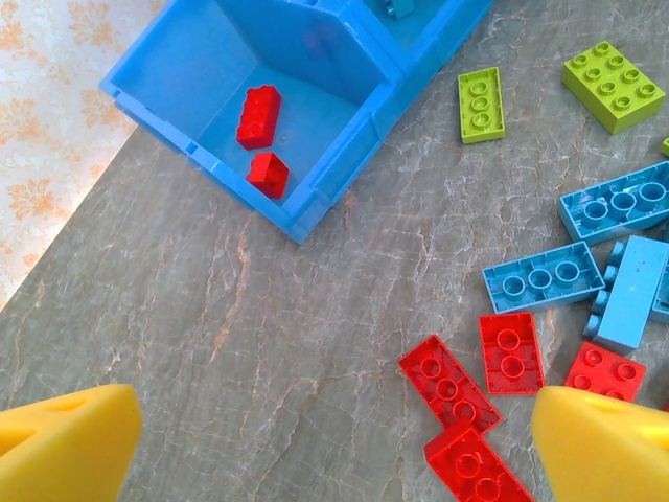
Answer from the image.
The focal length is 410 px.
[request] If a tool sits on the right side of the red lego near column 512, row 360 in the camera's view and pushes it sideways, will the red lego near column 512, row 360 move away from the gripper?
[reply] no
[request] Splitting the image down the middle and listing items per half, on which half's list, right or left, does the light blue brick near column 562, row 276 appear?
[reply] right
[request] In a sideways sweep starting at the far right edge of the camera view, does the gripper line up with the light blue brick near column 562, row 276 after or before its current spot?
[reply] before
